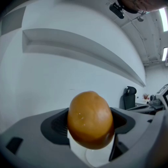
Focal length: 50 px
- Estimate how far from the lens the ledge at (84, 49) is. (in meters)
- The estimated depth of the ledge at (84, 49) from the camera is 0.467 m.
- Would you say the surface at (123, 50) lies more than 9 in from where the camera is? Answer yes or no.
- yes
